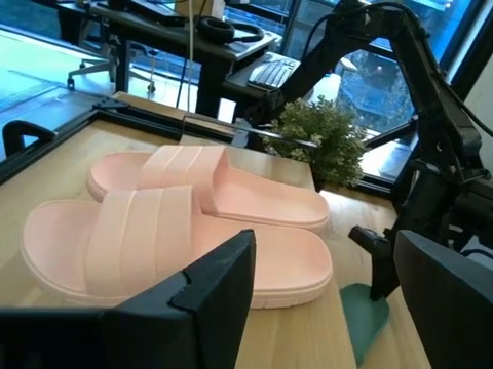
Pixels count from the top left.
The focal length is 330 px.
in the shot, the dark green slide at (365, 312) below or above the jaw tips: Below
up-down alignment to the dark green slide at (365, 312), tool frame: Down 28.5 centimetres
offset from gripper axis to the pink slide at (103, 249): Left 13.6 centimetres, down 6.1 centimetres
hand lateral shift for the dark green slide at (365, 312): Right 10.3 centimetres
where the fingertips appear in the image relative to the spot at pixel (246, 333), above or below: Above
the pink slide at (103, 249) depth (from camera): 22.5 centimetres
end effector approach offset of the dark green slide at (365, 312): 30.1 centimetres
